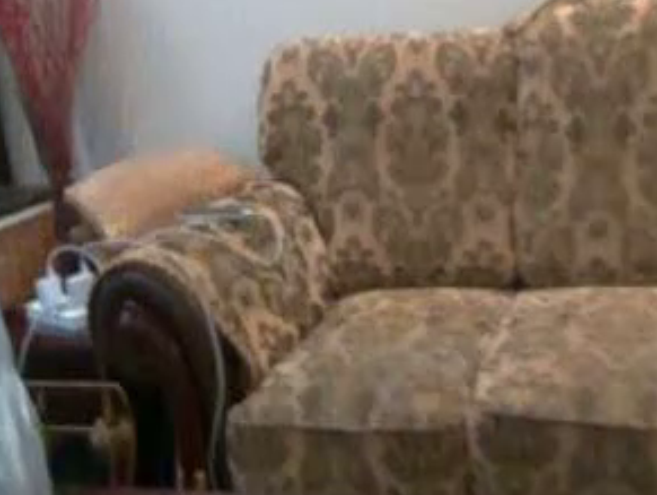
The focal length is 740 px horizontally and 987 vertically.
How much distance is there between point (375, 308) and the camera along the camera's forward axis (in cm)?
190.8

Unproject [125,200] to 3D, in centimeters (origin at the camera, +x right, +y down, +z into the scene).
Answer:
(-54.7, -9.6, 218.0)

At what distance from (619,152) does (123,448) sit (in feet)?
4.327

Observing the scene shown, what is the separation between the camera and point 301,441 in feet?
5.013

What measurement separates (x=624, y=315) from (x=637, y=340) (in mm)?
130

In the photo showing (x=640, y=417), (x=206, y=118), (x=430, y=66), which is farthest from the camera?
(x=206, y=118)

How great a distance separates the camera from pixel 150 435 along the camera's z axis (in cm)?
182.1

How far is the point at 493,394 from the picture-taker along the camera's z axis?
4.603 feet

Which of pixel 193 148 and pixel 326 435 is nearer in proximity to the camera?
pixel 326 435

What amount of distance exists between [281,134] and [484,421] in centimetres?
100.2

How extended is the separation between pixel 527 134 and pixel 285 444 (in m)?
0.872

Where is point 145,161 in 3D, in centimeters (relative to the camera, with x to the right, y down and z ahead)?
(-53.2, -19.1, 235.3)

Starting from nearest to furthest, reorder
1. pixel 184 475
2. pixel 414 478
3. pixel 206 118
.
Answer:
pixel 414 478, pixel 184 475, pixel 206 118

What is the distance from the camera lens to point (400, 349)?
5.351 ft

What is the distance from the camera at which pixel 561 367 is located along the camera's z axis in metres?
1.413

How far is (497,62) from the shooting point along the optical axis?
6.319 ft

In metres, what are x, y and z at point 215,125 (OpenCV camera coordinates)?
(-0.362, -0.304, 2.585)

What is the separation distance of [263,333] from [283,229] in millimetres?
303

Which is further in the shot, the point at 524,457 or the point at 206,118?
the point at 206,118

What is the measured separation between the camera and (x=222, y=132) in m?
2.579

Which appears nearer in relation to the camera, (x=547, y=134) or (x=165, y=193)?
(x=547, y=134)

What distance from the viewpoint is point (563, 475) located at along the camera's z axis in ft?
4.326

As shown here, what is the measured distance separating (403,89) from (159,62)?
978mm
